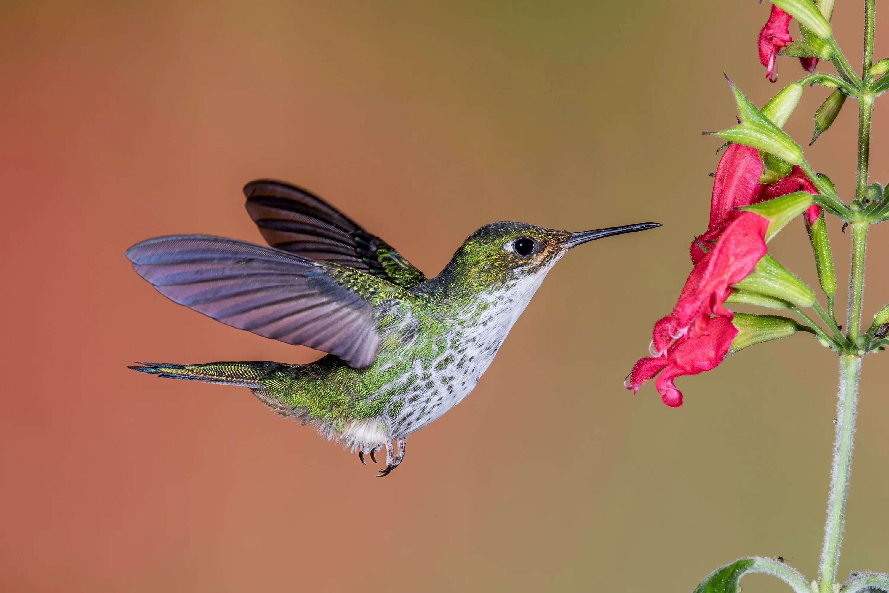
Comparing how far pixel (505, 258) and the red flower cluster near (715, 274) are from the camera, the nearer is the red flower cluster near (715, 274).
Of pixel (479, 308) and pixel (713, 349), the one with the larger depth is pixel (479, 308).
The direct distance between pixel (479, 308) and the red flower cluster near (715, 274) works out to 8.3 cm.
